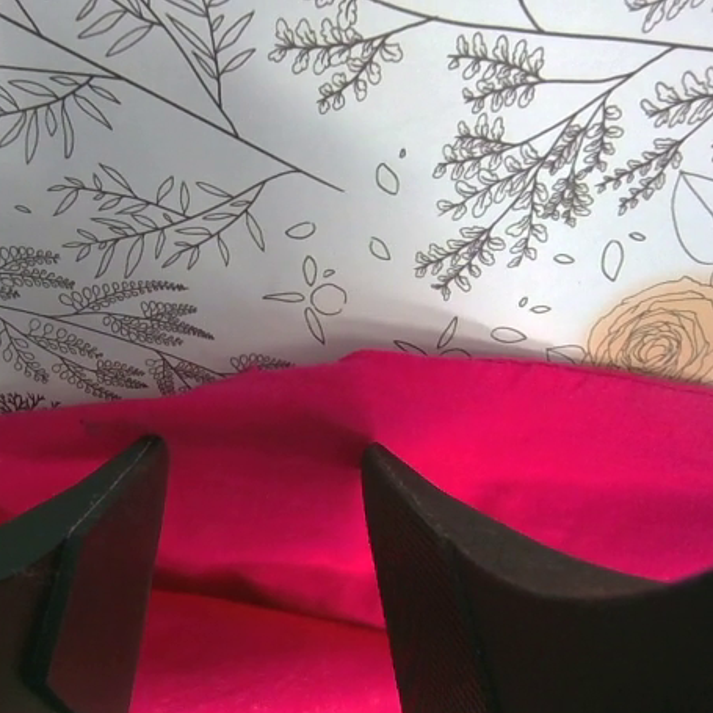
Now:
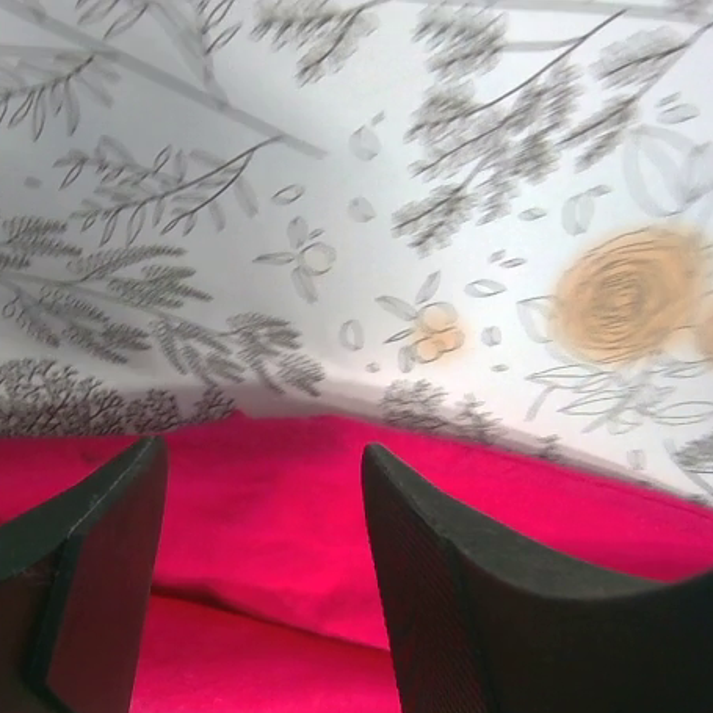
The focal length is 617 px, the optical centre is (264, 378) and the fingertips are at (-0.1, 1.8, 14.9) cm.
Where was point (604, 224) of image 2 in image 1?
[640, 272]
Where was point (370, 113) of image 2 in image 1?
[394, 147]
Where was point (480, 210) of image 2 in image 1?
[508, 253]
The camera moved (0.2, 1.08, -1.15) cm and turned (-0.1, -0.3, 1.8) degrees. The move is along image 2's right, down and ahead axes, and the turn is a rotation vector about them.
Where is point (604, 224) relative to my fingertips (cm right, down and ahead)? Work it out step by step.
Match in image 1: (640, 272)
Lens distortion: small
Without the rotation = (640, 272) rotated by (0.1, 0.3, -1.8) degrees = (641, 259)
Shift in x = 641 - 604 = 37 px
Pixels from centre = 641 - 264 = 377 px
Depth = (focal length * move right - pixels from centre * move ahead) / shift = (617 * 0.2 - 377 * (-1.15)) / 37 = (123.4 - (-433.55)) / 37 = 556.95 / 37 = 15.1 cm
Right of the camera = (x - centre x) * depth / focal length = (604 - 264) * 15.1 / 617 = 8.3 cm
Down from the camera = (y - centre y) * depth / focal length = (224 - 378) * 15.1 / 617 = -3.8 cm
From the fingertips = (right, down, depth) - fingertips = (8.3, -3.8, 15.1) - (-0.1, 1.8, 14.9) = (8.4, -5.6, 0.2) cm
Between the fingers? no
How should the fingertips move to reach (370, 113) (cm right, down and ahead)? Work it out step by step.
Match in image 1: (394, 147)
Lens distortion: small
Without the rotation = (394, 147) rotated by (0.1, 0.3, -1.8) degrees = (390, 141)
Shift in y = 141 - 113 = 28 px
Pixels from centre = 141 - 378 = -237 px
Depth = (focal length * move down - pixels from centre * move ahead) / shift = (617 * 1.08 - (-237) * (-1.15)) / 28 = (666.36 - 272.55) / 28 = 393.81 / 28 = 14.1 cm
Right of the camera = (x - centre x) * depth / focal length = (370 - 264) * 14.1 / 617 = 2.4 cm
Down from the camera = (y - centre y) * depth / focal length = (113 - 378) * 14.1 / 617 = -6.1 cm
From the fingertips = (right, down, depth) - fingertips = (2.4, -6.1, 14.1) - (-0.1, 1.8, 14.9) = (2.5, -7.9, -0.8) cm
Between the fingers? no
